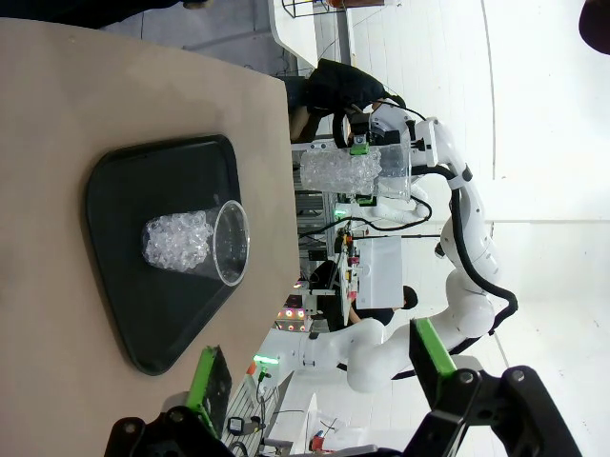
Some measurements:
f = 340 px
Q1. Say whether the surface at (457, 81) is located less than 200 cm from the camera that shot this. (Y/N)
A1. N

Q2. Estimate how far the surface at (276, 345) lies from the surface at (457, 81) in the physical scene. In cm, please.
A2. about 362.5 cm

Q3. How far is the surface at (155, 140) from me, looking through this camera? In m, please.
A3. about 0.378 m

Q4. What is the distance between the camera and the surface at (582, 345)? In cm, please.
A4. about 294.2 cm

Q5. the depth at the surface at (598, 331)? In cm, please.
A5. about 302.8 cm

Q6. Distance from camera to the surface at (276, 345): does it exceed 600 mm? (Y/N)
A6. Y

